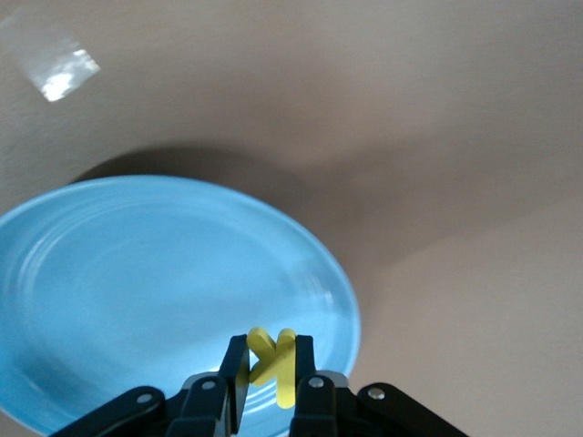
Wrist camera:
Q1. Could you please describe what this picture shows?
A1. A black gripper holds a small yellow object over a round blue plate on a plain beige surface, with a piece of clear, shiny material near the top left.

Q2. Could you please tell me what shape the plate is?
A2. The plate is round.

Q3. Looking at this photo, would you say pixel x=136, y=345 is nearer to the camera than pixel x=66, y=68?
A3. No

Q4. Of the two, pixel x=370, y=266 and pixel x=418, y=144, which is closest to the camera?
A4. Pixel x=418, y=144

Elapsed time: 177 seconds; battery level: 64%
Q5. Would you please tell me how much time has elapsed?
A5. The elapsed time is 177 seconds.

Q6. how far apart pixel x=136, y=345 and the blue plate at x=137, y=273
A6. 0.051 meters

